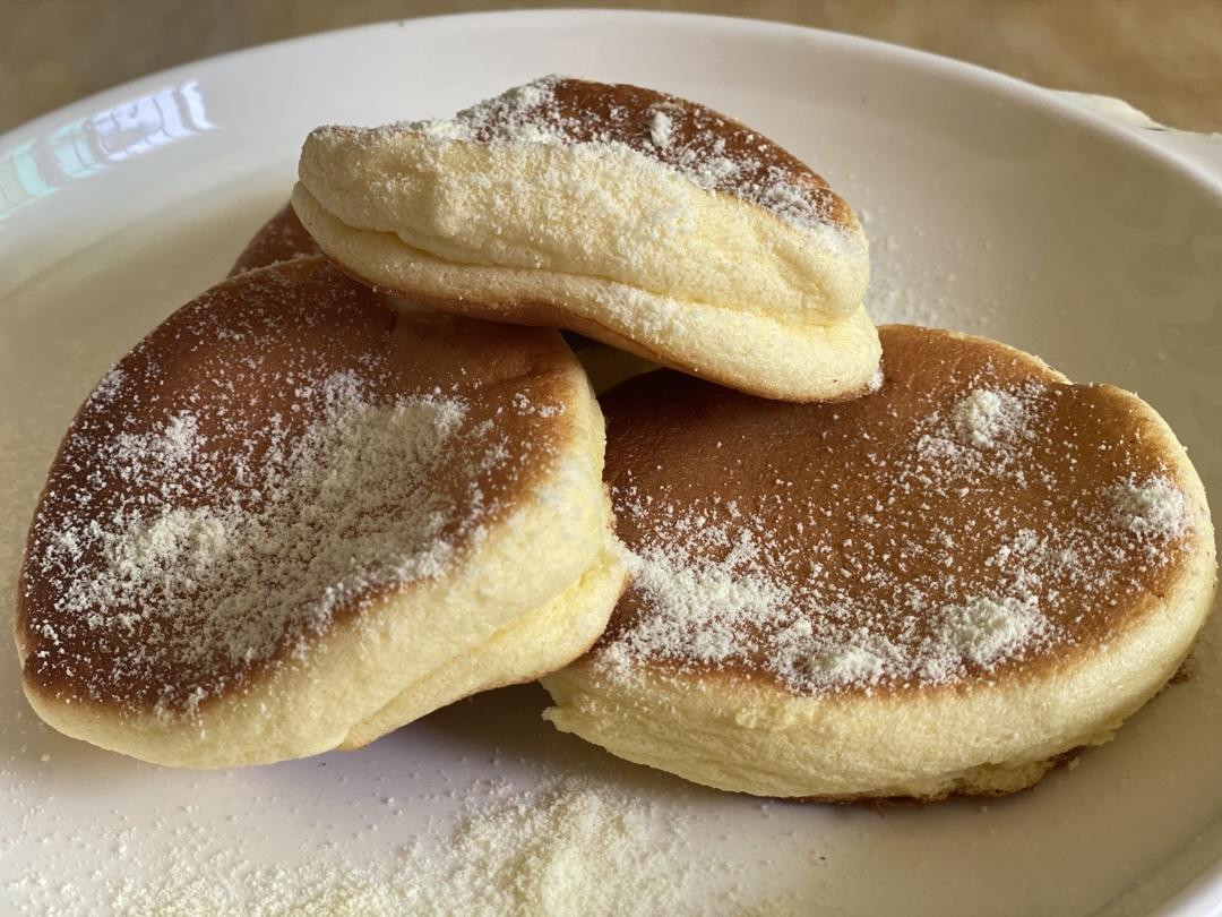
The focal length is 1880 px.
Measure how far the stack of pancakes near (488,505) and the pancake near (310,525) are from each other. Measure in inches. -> Roughly 1.2 in.
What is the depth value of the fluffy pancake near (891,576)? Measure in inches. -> Roughly 10.7 in.
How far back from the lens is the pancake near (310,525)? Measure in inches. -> Roughly 10.7 in.
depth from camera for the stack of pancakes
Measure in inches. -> Roughly 10.1 in.
